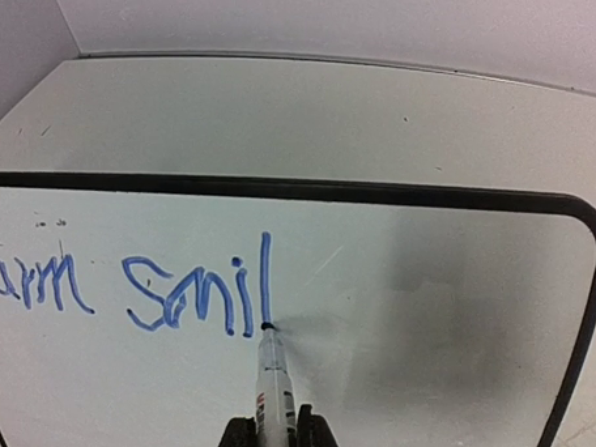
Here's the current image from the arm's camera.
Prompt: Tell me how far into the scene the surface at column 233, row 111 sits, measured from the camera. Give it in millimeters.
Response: 510mm, roughly.

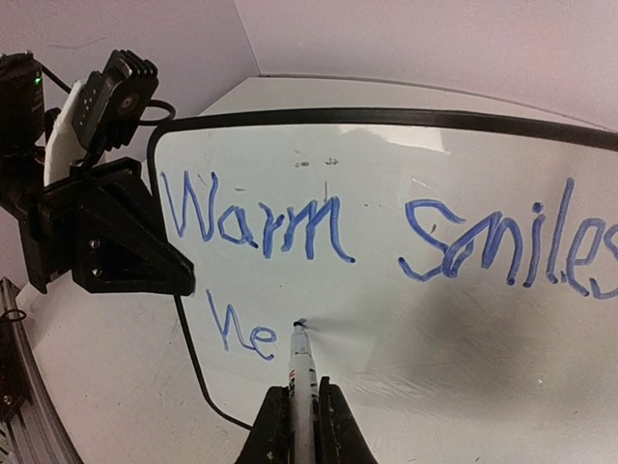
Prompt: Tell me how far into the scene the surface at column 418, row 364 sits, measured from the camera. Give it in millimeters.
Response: 131mm, roughly.

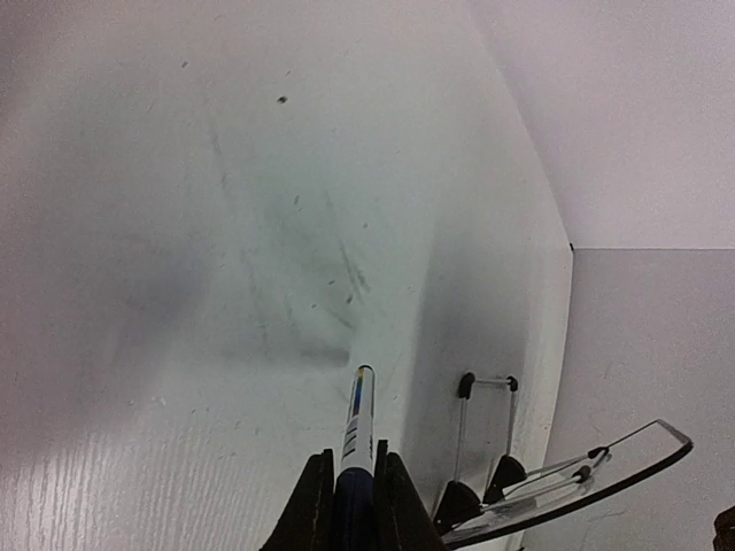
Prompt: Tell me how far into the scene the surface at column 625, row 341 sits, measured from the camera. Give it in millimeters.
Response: 756mm, roughly.

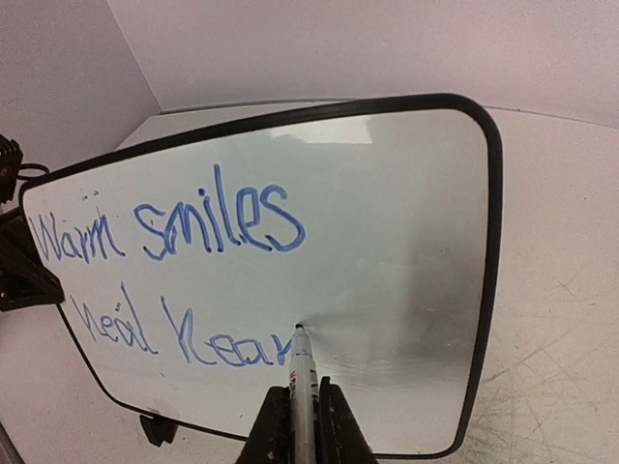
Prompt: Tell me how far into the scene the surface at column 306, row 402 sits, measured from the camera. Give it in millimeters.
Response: 86mm, roughly.

